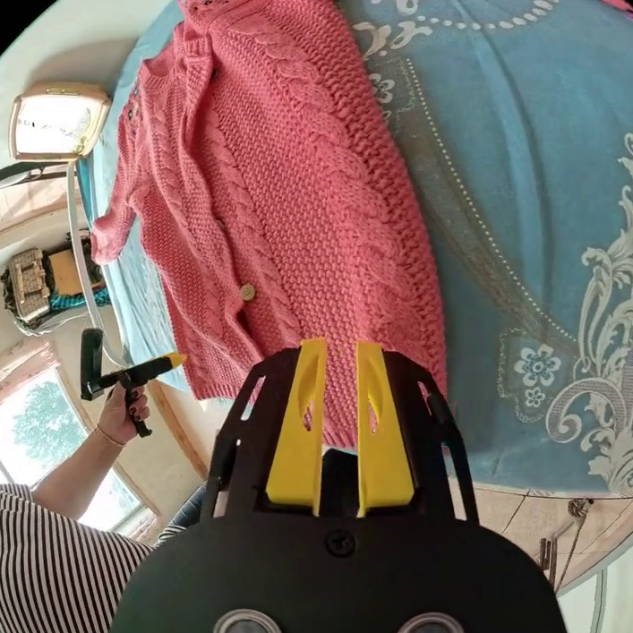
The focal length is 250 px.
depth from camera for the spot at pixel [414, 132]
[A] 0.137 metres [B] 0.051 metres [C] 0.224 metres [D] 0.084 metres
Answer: [A] 0.137 metres
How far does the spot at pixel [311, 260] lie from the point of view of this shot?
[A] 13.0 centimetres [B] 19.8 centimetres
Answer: [B] 19.8 centimetres
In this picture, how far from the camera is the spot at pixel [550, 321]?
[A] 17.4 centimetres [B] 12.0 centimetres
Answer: [B] 12.0 centimetres
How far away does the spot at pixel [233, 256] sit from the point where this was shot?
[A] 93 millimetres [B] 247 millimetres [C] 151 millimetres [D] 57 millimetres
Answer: [B] 247 millimetres
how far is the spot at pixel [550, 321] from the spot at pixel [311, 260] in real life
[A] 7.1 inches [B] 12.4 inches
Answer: [A] 7.1 inches
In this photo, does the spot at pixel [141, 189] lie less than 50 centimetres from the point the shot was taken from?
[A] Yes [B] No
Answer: [A] Yes
